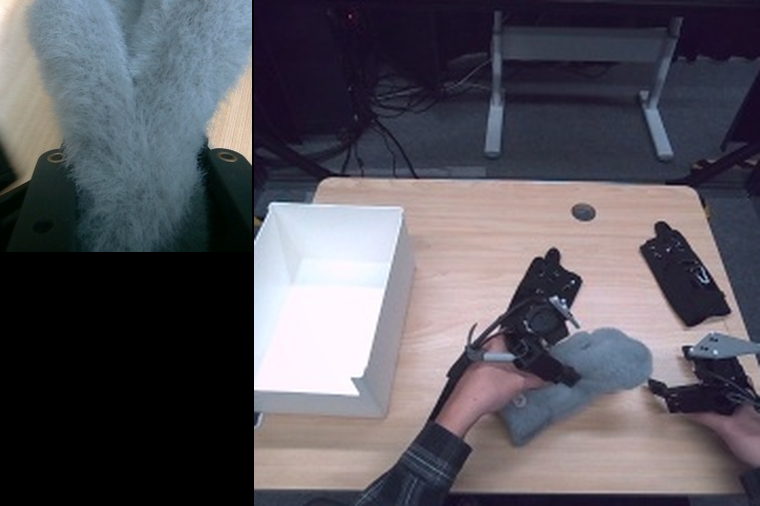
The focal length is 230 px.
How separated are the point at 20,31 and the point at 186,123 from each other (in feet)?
0.431

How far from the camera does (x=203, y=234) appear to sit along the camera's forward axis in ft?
0.232

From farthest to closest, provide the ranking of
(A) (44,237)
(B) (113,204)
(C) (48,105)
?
1. (C) (48,105)
2. (B) (113,204)
3. (A) (44,237)

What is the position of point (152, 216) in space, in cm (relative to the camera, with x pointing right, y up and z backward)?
(0.8, -2.7, -6.8)

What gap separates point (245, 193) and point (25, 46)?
0.488ft

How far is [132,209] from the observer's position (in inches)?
2.68

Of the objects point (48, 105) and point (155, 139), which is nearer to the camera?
point (155, 139)

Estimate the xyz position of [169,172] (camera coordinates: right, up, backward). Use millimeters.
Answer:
(14, -15, -74)

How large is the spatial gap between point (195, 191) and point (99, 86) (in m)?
0.048

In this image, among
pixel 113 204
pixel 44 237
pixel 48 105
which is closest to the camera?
pixel 44 237

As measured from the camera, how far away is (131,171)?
0.234ft

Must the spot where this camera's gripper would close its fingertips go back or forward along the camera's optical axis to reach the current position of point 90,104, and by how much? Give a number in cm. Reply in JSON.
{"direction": "back", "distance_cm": 3.5}

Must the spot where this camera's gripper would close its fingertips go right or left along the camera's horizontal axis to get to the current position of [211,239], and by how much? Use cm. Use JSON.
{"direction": "right", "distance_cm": 2.2}

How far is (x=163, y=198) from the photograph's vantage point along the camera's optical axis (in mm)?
71

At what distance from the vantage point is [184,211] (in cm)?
7.2

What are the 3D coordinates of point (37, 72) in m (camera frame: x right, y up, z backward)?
(-0.059, 0.036, -0.147)

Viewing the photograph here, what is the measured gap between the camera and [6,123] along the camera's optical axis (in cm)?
13.3

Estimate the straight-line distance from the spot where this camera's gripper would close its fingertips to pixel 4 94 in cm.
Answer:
8.5

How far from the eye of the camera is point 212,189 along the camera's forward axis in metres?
0.074

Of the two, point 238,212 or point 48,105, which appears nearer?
point 238,212

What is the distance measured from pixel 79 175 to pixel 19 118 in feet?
0.283

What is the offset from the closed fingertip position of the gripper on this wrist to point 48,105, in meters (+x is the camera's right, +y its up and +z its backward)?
(-0.054, 0.015, -0.033)

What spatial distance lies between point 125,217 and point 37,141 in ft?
0.298

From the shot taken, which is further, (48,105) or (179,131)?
(48,105)

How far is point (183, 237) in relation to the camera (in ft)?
0.227

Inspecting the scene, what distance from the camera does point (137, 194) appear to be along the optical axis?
0.069 metres
